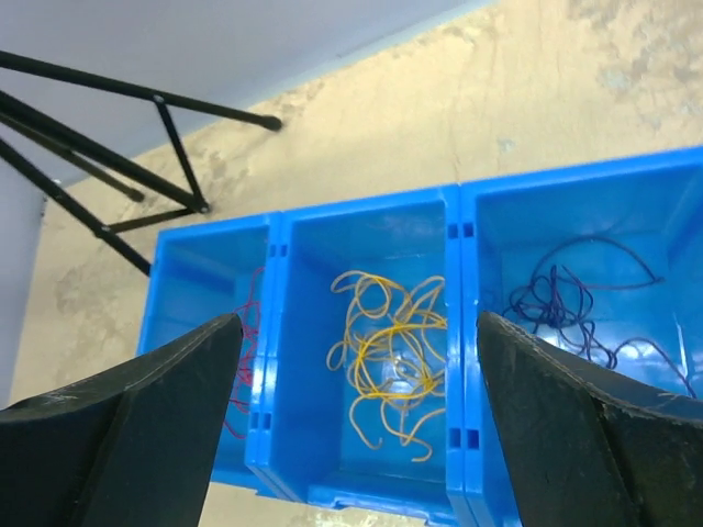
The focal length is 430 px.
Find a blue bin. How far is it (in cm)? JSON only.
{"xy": [401, 236], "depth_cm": 37.5}
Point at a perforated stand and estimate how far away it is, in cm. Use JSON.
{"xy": [28, 121], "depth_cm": 37.7}
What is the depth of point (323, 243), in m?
0.389
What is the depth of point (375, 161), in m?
0.482
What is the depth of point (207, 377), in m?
0.117
